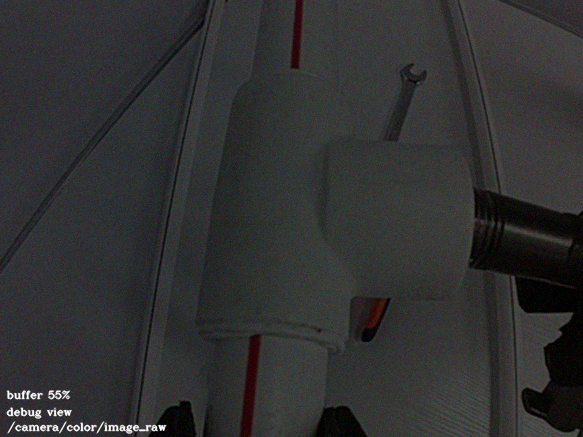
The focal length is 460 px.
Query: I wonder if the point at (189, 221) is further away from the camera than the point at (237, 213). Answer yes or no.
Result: Yes.
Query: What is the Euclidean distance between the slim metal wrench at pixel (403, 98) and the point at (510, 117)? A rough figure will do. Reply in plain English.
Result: Straight-line distance, the slim metal wrench at pixel (403, 98) to the point at (510, 117): 15 cm.
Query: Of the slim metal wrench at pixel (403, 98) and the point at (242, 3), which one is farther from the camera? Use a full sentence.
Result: Of the point at (242, 3) and the slim metal wrench at pixel (403, 98), the more remote from the camera is the point at (242, 3).
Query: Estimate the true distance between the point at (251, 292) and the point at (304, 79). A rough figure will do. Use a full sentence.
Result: The straight-line distance between the point at (251, 292) and the point at (304, 79) is 5 cm.
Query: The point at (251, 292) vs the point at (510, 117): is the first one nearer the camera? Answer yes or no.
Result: Yes.
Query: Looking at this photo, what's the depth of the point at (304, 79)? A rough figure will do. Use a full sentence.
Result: Looking through the camera, the point at (304, 79) is about 11 cm away.
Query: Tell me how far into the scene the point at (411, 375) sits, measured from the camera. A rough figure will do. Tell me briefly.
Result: The depth of the point at (411, 375) is 45 cm.
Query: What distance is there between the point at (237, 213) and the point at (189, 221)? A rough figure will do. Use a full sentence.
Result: The direct distance between the point at (237, 213) and the point at (189, 221) works out to 46 cm.
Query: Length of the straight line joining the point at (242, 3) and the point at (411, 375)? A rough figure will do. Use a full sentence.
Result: Between the point at (242, 3) and the point at (411, 375), the distance is 60 cm.
